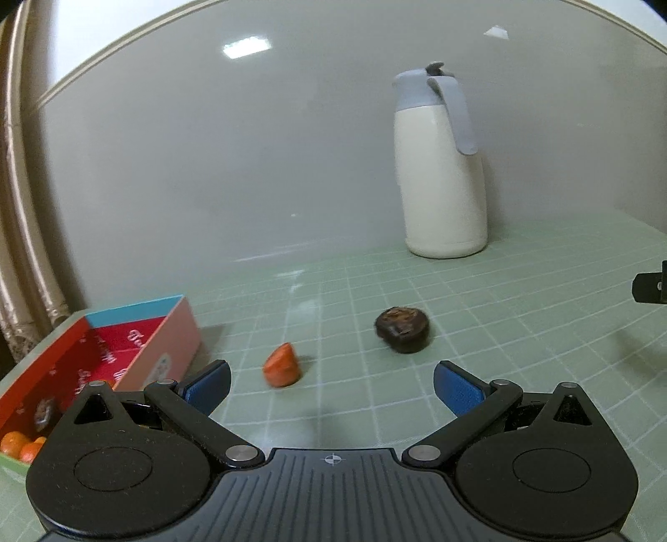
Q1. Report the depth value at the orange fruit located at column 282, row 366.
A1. approx. 23.5 cm

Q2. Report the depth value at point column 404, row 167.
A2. approx. 39.8 cm

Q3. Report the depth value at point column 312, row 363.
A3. approx. 26.2 cm

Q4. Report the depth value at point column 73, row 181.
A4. approx. 48.6 cm

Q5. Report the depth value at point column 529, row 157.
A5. approx. 47.2 cm

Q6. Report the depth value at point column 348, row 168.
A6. approx. 49.5 cm

